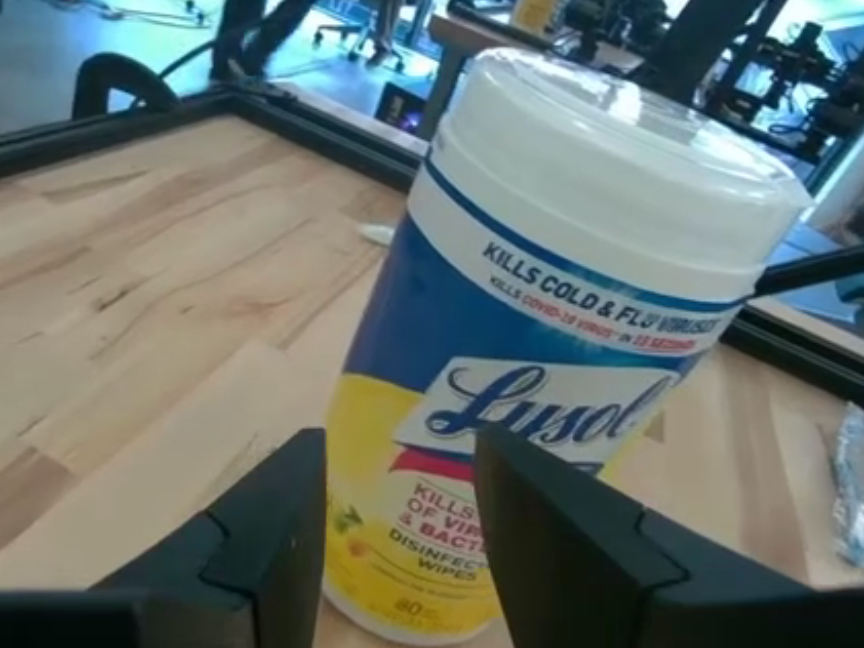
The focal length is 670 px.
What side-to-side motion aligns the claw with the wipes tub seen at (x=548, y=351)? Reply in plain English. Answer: Taken left-right from the claw, the wipes tub seen at (x=548, y=351) is located 5 cm to the right.
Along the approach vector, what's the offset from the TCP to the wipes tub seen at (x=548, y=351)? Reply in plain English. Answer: The remaining forward travel before the fingers are even with the wipes tub seen at (x=548, y=351) is 8 cm.
